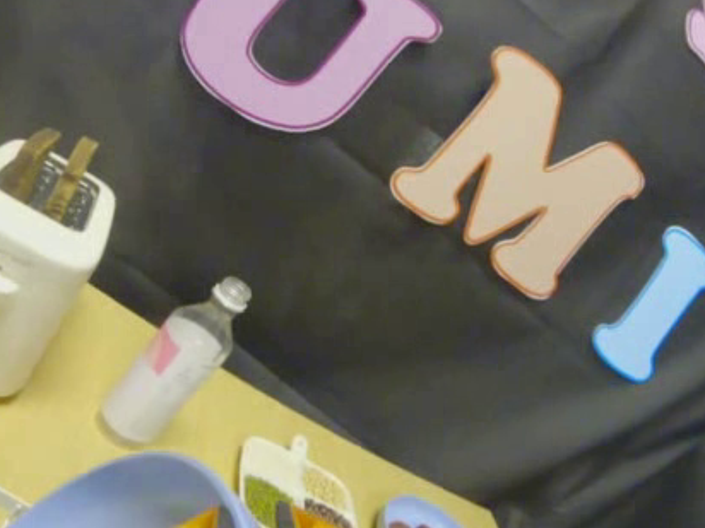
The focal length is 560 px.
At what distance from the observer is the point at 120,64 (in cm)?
67.2

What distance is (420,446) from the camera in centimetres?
89.0

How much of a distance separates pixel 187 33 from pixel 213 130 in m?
0.166

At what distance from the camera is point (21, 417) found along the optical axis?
0.396m

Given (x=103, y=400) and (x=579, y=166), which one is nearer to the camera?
(x=103, y=400)

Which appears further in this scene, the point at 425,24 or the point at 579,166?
the point at 579,166

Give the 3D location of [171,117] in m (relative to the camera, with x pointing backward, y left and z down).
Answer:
(-0.717, 0.240, -0.235)

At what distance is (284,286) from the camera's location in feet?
2.622

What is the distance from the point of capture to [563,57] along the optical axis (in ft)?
2.515

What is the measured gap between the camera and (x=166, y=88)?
2.307 ft

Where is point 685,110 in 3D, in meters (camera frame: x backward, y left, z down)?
(-0.813, -0.586, -0.306)

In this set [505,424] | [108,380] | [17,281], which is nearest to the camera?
[17,281]

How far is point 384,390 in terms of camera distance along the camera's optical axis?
33.83 inches

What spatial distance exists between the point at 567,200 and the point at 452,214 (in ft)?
0.629

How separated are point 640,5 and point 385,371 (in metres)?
0.827

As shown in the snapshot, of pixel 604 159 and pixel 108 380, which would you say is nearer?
pixel 108 380

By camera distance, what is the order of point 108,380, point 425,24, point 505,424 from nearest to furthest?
1. point 108,380
2. point 425,24
3. point 505,424

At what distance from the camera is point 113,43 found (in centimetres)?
65.8

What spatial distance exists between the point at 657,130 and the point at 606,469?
706mm

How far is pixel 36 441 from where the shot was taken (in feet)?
1.267

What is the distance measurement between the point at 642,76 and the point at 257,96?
0.622 metres

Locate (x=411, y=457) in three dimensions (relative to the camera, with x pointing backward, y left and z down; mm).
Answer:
(-894, -109, 370)

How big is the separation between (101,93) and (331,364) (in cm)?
56.5
